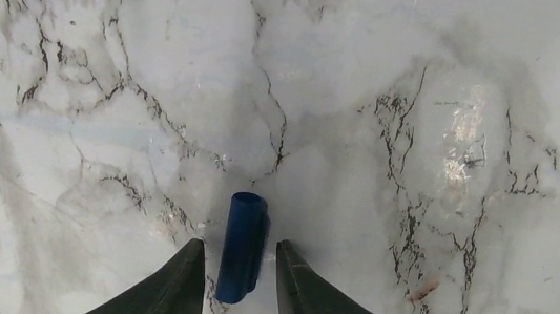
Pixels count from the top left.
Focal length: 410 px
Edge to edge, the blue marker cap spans 1.4 centimetres.
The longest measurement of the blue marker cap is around 4.3 centimetres.
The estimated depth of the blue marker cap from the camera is 14.2 centimetres.
